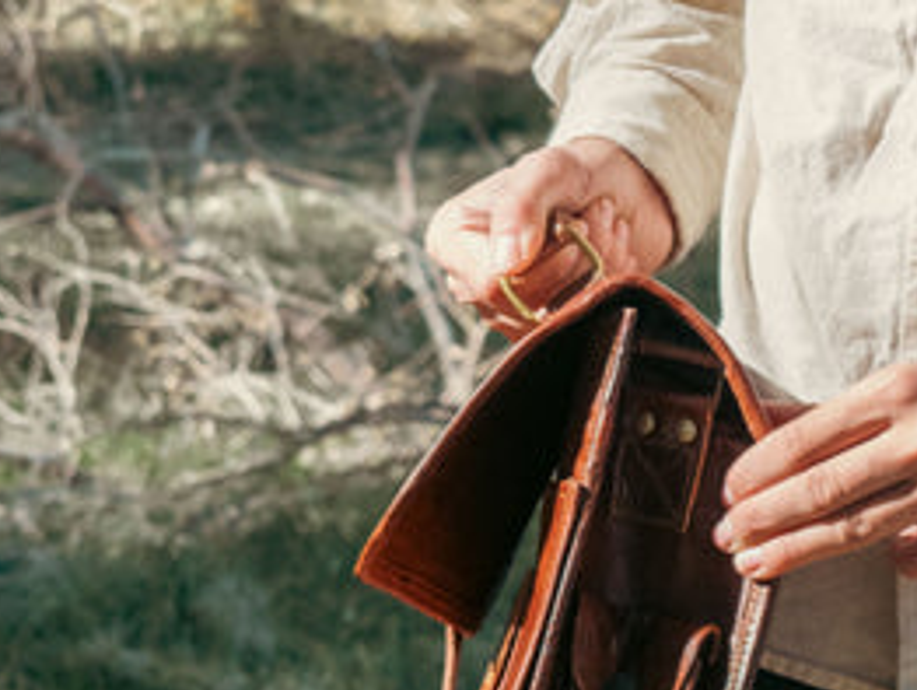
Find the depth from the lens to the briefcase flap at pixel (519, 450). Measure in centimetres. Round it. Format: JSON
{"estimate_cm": 149}
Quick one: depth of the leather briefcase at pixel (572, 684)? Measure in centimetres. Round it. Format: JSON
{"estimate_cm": 144}
